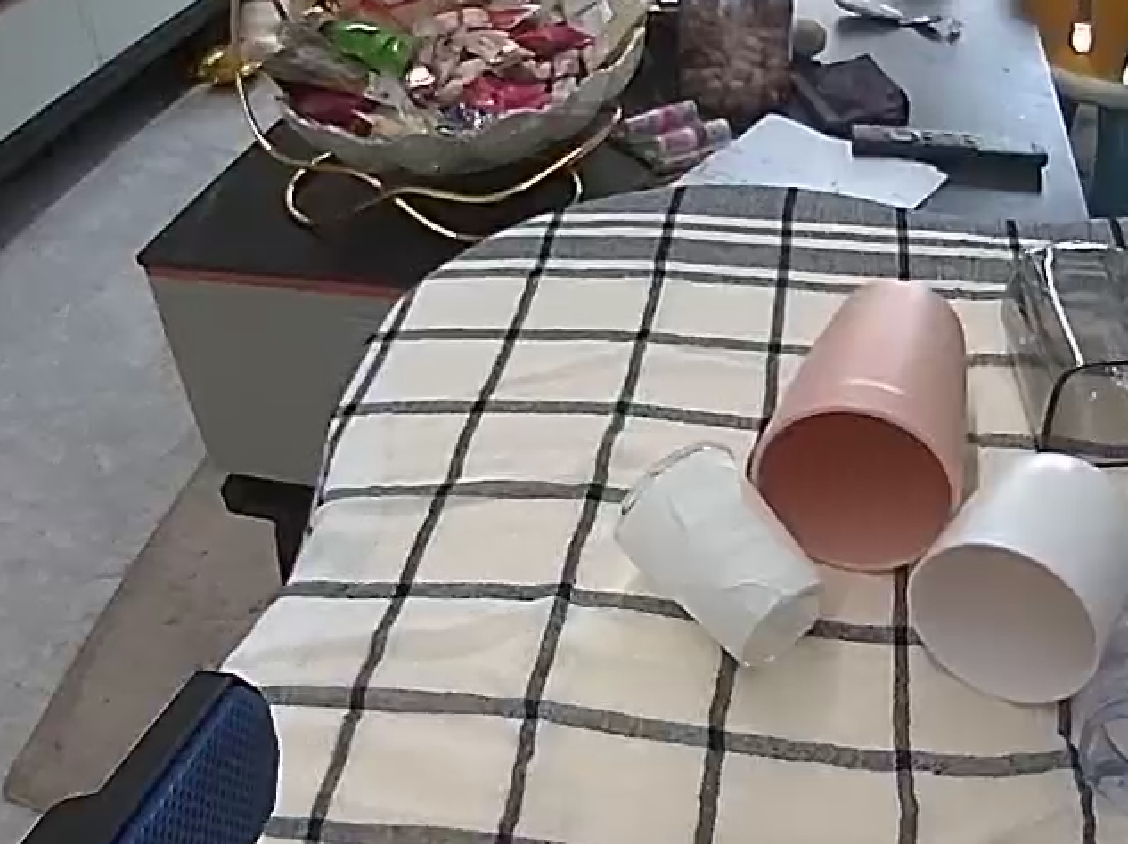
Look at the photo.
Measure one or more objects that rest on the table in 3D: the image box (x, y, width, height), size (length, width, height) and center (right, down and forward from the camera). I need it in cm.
1. white paper cup: [617, 445, 206, 221], [6.5, 3.9, 4.7], [5.2, 5.1, 36.5] cm

